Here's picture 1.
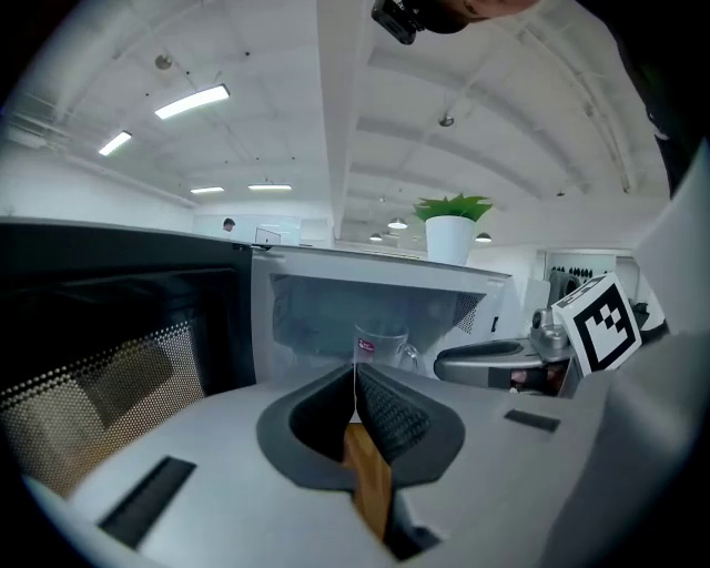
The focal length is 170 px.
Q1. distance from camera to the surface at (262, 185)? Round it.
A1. About 4.1 m.

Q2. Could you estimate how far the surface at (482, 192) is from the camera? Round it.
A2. About 4.3 m.

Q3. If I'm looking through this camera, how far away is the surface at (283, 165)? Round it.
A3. About 4.2 m.

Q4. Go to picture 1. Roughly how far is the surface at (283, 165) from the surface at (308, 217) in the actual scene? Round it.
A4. About 2.0 m.

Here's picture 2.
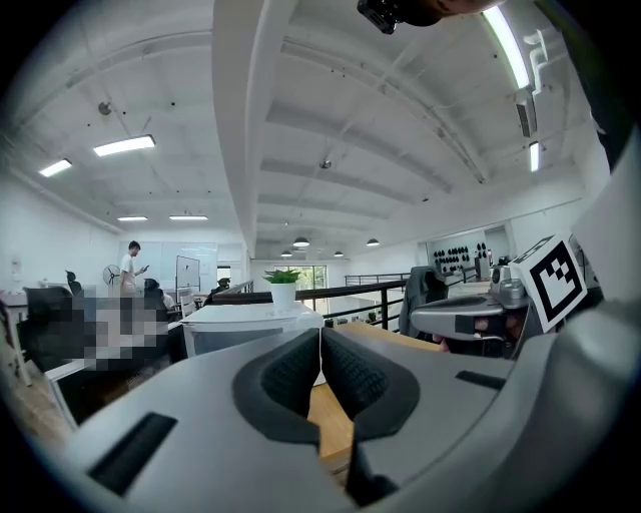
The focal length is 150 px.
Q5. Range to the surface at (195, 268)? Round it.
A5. About 4.6 m.

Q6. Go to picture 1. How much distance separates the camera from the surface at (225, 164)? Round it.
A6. About 3.7 m.

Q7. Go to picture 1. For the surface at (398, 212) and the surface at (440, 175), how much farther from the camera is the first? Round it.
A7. About 2.6 m.

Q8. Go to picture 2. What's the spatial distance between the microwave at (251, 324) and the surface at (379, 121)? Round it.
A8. About 3.5 m.

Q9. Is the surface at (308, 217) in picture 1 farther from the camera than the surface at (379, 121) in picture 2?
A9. Yes.

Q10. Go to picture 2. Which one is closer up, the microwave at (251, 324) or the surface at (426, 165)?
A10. The microwave at (251, 324).

